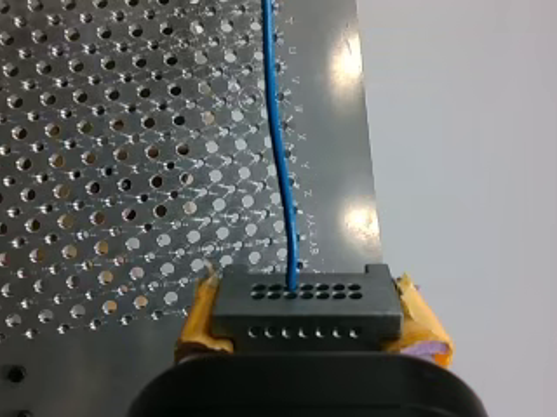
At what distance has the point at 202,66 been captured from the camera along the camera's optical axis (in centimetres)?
35.9

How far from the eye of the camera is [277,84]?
0.366 m

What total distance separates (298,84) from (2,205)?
210mm

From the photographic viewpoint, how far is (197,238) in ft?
1.186

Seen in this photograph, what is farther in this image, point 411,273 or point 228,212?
point 411,273

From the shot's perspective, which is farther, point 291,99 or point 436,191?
point 436,191

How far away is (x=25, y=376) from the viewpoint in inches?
13.62

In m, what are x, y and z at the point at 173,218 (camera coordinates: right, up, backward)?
(-0.071, -0.007, -0.358)

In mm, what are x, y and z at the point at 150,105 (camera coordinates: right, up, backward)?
(-85, 69, -356)

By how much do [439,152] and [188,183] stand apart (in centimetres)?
18.7

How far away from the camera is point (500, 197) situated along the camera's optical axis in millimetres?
407

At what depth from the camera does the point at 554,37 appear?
0.406 meters

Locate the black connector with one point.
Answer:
(305, 311)

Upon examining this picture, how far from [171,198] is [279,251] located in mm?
82

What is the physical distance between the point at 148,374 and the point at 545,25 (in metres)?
0.392

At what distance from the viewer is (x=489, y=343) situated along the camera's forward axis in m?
0.422

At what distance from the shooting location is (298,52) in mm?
368
